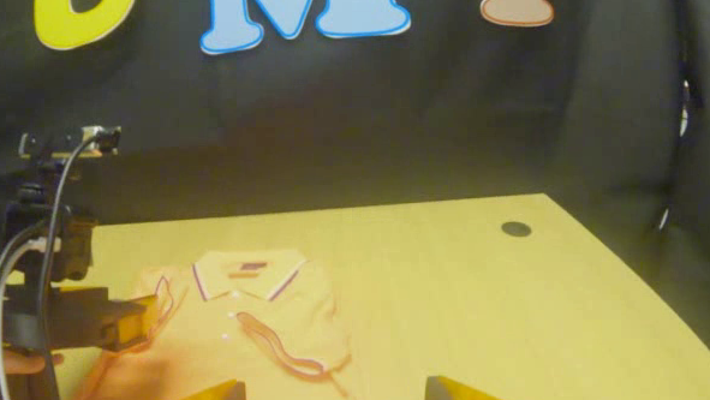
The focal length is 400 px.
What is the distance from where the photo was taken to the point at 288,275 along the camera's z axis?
0.537 m

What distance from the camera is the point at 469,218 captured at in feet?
2.257

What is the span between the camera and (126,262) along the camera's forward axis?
58.1 cm

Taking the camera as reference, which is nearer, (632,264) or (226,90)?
(226,90)

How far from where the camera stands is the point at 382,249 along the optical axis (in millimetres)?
605

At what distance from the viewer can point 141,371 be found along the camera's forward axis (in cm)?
35.1

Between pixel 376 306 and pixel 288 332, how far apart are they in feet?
0.406

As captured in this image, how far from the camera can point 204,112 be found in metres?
0.619

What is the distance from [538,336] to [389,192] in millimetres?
426

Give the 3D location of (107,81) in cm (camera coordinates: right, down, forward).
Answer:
(-44.8, -25.8, 57.0)

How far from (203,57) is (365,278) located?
48.3 centimetres

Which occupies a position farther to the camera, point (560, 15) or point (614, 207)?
point (614, 207)

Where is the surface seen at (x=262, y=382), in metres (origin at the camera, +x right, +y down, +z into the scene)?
(-0.095, 0.216, 0.352)

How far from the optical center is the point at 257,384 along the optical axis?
34.9cm

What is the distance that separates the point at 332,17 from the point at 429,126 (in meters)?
0.273

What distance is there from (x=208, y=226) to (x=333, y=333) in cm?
40.9

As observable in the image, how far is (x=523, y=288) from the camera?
482 mm

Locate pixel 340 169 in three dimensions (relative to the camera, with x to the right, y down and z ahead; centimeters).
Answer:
(-2.6, -6.2, 70.2)

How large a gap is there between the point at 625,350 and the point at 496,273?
0.756 ft

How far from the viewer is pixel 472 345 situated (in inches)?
15.47
